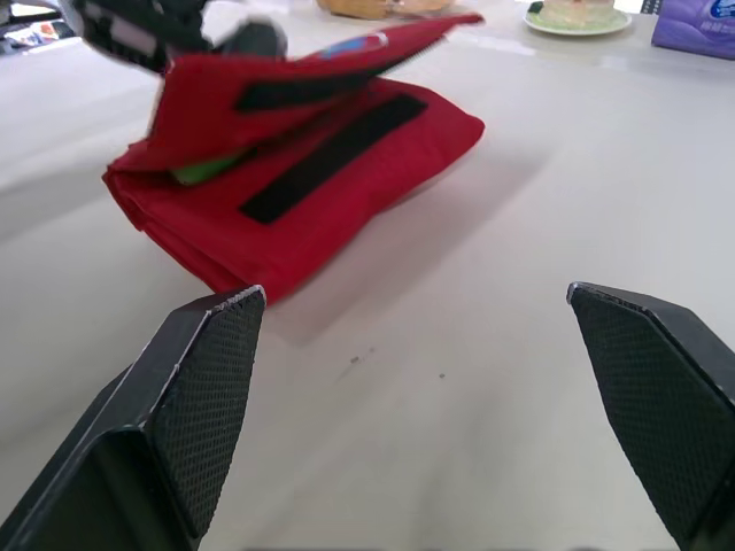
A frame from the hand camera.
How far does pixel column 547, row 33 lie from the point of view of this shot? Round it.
50 centimeters
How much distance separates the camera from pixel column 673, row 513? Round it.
7 centimeters
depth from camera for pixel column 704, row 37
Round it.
42 centimeters
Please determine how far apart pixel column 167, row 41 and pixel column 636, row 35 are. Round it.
49 centimeters
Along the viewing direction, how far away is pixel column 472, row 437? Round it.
16 centimeters
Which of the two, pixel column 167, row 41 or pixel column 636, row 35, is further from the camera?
pixel column 636, row 35
